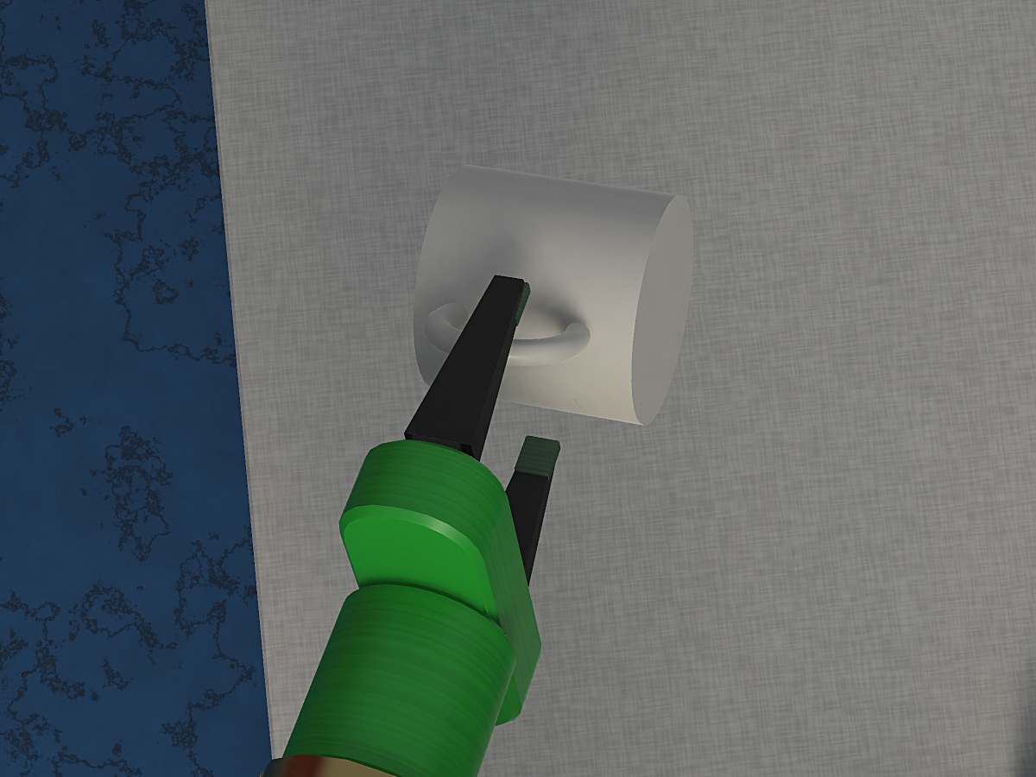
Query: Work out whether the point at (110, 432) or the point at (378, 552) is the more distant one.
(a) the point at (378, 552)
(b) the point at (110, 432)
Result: (b)
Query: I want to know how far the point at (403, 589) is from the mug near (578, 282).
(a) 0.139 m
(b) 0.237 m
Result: (a)
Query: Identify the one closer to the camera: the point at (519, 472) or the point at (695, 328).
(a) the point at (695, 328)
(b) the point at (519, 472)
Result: (b)
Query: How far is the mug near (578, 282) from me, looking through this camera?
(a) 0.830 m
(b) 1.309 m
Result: (a)
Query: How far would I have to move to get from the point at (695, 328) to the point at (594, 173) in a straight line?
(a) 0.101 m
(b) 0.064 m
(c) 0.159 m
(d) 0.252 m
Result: (a)
